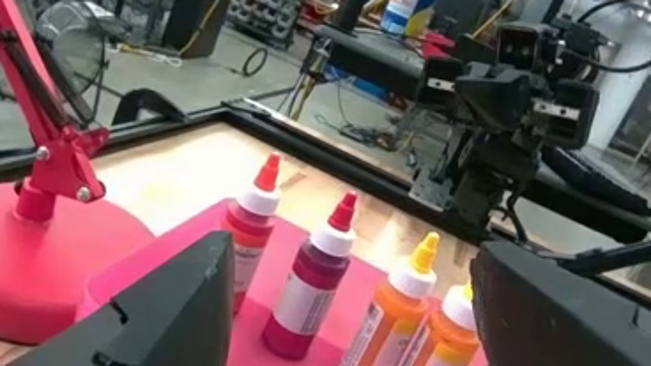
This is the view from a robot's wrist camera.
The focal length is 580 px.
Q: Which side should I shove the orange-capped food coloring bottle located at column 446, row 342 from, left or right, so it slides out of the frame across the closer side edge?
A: Left.
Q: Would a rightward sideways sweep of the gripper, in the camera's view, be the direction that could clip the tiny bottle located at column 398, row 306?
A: Yes.
